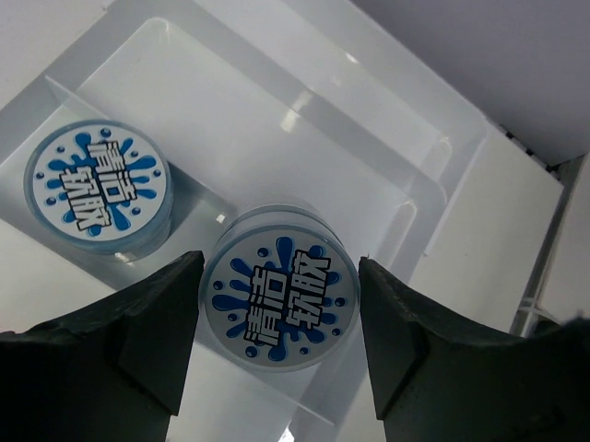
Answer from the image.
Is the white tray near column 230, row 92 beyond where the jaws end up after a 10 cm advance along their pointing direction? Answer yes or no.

Yes

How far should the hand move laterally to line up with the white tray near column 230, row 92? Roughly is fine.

Just about 4 cm to the left.

